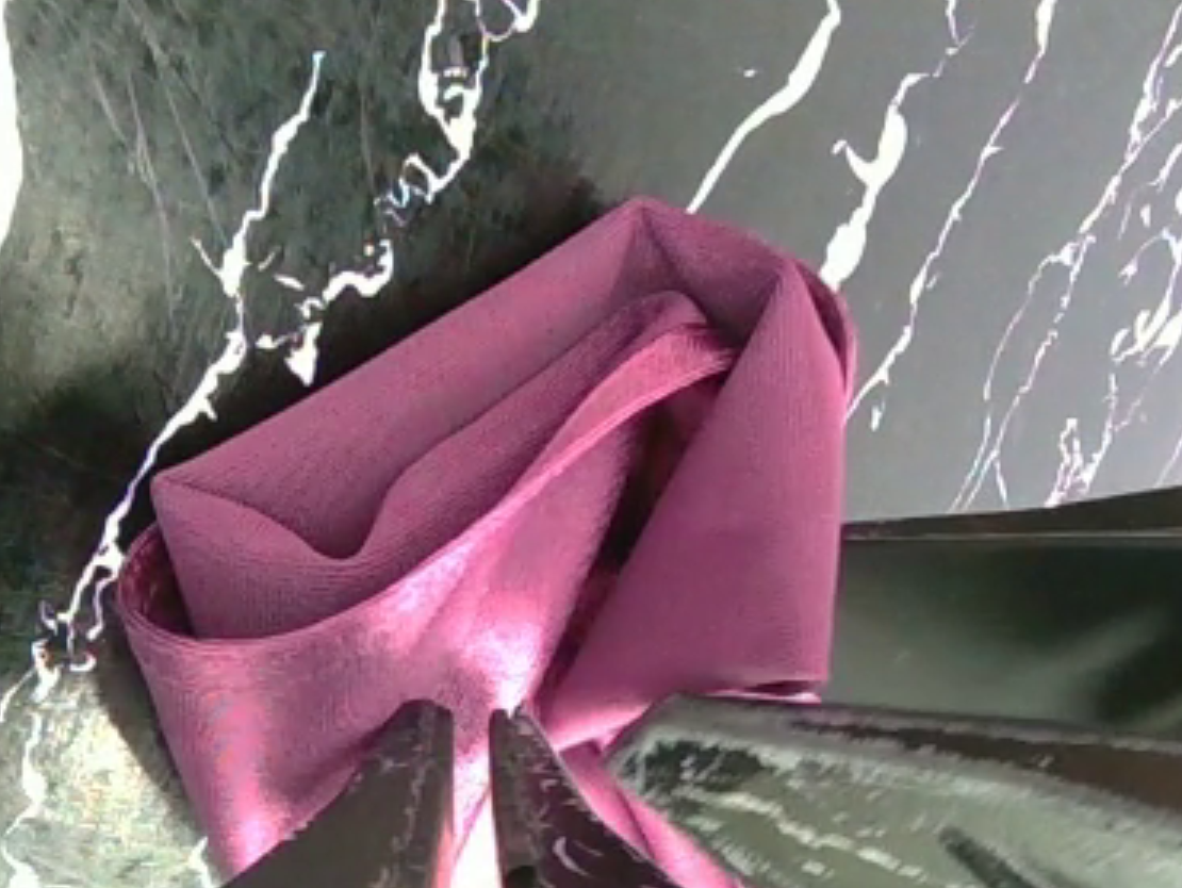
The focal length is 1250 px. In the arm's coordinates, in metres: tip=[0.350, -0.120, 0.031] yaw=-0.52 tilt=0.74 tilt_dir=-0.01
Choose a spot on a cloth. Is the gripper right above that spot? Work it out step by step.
Cloth: pixel (563, 509)
Spot straight below the gripper: (466, 729)
Gap right in the picture ≈ 0.014 m
Gap up in the picture ≈ 0.025 m
Picture right, in the arm's axes = (cos(yaw), sin(yaw)) = (cos(-0.52), sin(-0.52)) = (0.868, -0.497)
Picture up, in the arm's axes = (-sin(yaw), cos(yaw)) = (0.497, 0.868)
Move = gap right × picture right + gap up × picture up = 0.014 × (0.868, -0.497) + 0.025 × (0.497, 0.868) = (0.025, 0.015) m
New position = tip + move = (0.350, -0.120) + (0.025, 0.015) = (0.375, -0.105) m
Length of the move = √(0.025² + 0.015²) = 0.029 m
Lined up (within 0.02 m)? 0.029 ≥ 0.02, so no
